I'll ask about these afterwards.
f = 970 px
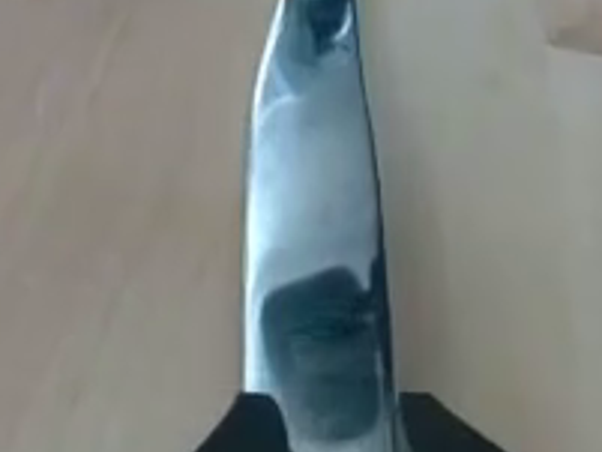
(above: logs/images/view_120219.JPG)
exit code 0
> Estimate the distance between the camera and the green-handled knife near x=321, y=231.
10 centimeters
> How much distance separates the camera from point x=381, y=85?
13 centimeters
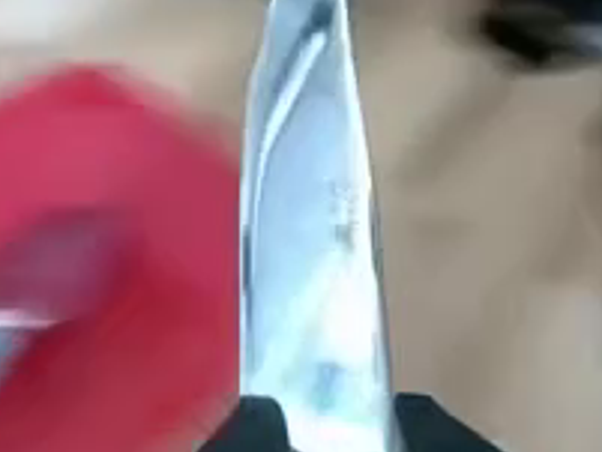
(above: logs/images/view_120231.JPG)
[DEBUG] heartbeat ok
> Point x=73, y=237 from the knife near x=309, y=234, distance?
29 centimeters
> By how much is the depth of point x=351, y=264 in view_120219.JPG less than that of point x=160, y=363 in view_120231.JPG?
26 centimeters
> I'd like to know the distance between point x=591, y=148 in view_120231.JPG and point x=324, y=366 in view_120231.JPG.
46 centimeters
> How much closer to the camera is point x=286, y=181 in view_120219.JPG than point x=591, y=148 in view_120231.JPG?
42 centimeters
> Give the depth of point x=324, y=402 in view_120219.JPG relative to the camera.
9 centimeters
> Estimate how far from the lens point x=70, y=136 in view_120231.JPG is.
37 centimeters
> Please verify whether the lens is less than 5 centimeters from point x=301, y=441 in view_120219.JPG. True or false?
false
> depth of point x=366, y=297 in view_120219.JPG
10 centimeters
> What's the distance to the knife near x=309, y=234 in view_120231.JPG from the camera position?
11 centimeters
